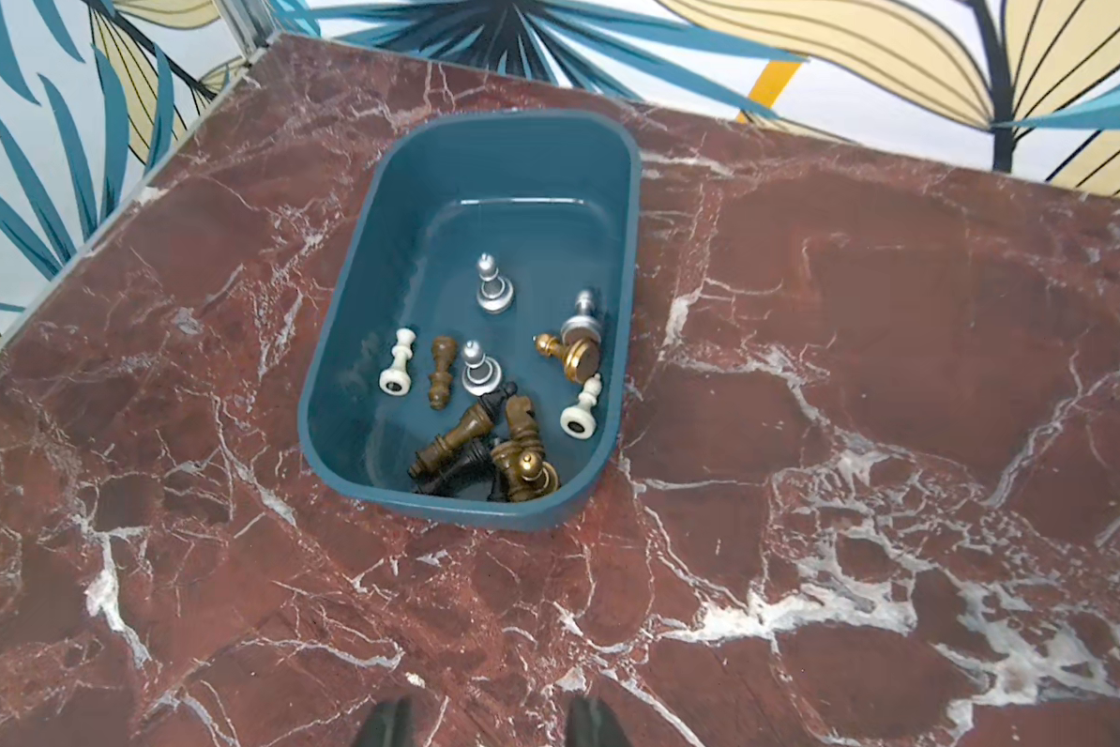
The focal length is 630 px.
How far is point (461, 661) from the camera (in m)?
0.320
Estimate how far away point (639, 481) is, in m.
0.344
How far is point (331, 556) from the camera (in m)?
0.360
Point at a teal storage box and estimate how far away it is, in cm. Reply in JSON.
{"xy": [509, 185], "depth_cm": 44.3}
